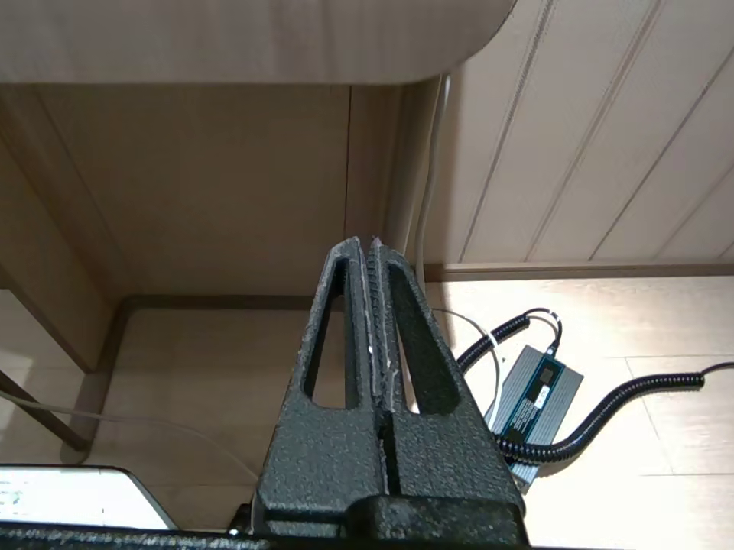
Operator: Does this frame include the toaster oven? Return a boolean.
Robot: False
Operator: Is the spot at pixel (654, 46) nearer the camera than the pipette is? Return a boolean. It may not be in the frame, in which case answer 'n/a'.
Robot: n/a
